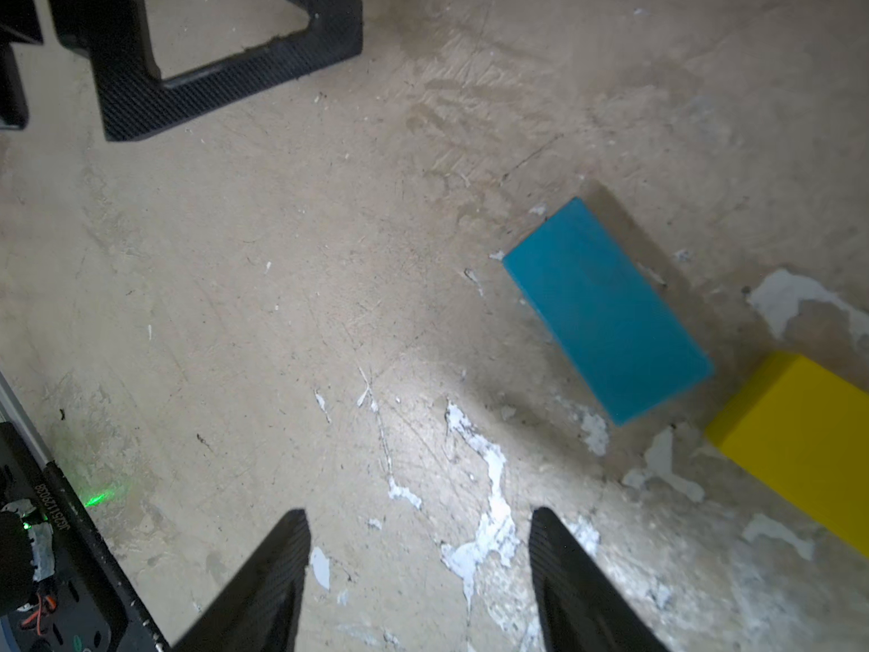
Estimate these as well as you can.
hmm, the yellow block at column 841, row 463... left of my hand or right?
The answer is right.

What is the depth gap between the gripper fingertips and the teal block at column 607, row 313, along the approach direction only in cm? Round it.
The teal block at column 607, row 313: 4cm.

How far left/right must the TCP travel to sit in line with the teal block at column 607, row 313 in cm? Round it.
My estimate is 6cm right.

wrist camera vertical offset from the tool axis to the teal block at column 607, row 313
I need it in cm. Round it.
Shift 4cm up to line up.

